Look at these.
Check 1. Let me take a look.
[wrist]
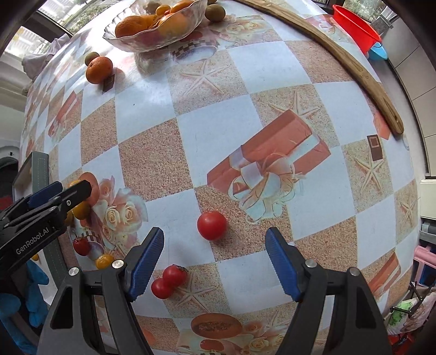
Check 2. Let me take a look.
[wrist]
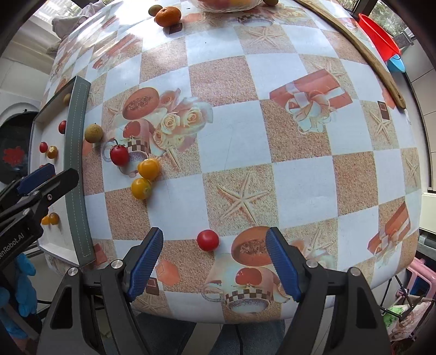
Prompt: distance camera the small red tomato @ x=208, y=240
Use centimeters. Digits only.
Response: 14.4

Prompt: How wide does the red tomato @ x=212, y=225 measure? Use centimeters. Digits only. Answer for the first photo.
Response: 2.2

